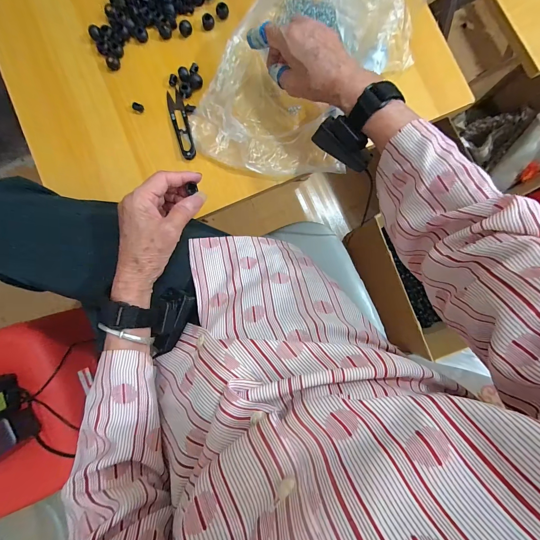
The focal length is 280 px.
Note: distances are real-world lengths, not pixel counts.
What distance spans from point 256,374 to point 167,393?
9.9 cm

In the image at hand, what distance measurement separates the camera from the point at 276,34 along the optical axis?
0.988ft

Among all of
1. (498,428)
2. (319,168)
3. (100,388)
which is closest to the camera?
(498,428)

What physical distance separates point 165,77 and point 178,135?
8.7 cm

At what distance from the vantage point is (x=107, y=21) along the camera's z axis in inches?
15.24

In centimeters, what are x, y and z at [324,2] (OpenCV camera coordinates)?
(7.3, -36.0, 37.2)

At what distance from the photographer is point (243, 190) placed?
38.0 cm

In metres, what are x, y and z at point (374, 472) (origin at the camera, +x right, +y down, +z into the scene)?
(0.061, 0.119, 0.163)

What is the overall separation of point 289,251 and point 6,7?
534 mm

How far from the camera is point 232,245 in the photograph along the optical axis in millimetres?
346

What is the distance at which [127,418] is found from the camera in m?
0.25

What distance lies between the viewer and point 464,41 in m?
0.91

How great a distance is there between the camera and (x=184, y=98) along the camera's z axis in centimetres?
38.5

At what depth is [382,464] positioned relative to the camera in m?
0.16

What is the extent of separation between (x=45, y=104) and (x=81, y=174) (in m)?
0.12

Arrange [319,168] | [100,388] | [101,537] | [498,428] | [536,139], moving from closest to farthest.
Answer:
[498,428]
[101,537]
[100,388]
[319,168]
[536,139]

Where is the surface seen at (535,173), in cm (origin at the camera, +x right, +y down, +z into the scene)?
(68.5, -24.8, 71.4)

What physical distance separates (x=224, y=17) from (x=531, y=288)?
0.48m

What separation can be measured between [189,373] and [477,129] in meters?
0.95

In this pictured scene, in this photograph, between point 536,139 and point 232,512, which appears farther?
point 536,139

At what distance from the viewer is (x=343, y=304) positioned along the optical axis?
304 mm

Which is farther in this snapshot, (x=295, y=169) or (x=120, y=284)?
(x=295, y=169)

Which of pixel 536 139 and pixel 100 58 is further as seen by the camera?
pixel 536 139
